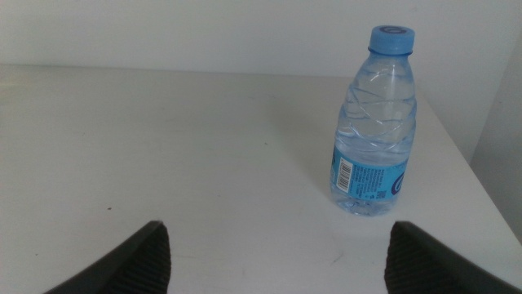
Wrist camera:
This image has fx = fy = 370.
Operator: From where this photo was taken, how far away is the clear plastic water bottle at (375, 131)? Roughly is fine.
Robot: I'd say 297 millimeters.
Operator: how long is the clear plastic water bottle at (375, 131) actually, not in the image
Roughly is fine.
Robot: Somewhere around 163 millimeters.
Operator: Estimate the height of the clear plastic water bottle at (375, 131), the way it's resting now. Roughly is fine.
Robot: I'd say 165 millimeters.
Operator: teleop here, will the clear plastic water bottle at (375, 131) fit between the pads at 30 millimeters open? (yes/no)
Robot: no
